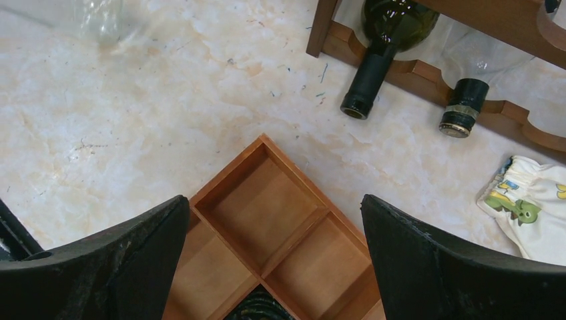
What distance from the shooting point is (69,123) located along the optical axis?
0.968 ft

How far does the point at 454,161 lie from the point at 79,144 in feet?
1.302

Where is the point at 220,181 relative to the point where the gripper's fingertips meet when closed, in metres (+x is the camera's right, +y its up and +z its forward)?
(-0.050, 0.004, 0.099)

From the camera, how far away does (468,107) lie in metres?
0.271

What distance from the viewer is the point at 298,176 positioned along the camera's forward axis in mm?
252

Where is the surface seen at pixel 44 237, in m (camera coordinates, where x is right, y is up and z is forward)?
(-0.233, -0.074, 0.277)

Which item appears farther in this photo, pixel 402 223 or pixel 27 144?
pixel 27 144

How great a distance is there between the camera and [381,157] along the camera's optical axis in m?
0.308

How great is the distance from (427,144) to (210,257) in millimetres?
256

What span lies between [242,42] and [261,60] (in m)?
0.030

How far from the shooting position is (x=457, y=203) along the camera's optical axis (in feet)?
1.001

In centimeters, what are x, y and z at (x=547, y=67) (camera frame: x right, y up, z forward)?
(31.1, 11.1, 33.6)

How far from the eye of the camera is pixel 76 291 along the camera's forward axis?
66 millimetres

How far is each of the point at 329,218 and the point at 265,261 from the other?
7.6 cm

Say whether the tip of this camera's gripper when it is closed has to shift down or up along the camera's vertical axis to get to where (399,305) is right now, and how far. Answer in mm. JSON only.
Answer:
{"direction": "down", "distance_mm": 31}

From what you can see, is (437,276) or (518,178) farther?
(518,178)

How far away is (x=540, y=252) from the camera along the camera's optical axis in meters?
0.276

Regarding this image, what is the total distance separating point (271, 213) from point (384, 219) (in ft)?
0.598

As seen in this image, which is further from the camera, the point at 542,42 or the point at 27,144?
the point at 27,144

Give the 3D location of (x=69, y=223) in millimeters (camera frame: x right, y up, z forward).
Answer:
(-211, -61, 281)

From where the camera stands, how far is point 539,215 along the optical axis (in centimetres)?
27.5

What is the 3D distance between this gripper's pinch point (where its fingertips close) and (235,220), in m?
0.149

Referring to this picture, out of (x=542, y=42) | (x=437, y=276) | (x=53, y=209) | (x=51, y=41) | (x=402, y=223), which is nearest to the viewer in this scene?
(x=437, y=276)

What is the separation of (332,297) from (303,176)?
12.7 centimetres

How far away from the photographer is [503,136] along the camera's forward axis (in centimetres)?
31.9

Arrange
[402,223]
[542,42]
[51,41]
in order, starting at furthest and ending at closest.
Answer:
[51,41] → [542,42] → [402,223]

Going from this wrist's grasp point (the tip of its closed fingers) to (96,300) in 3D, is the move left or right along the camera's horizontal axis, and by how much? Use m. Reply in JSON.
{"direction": "left", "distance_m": 0.044}
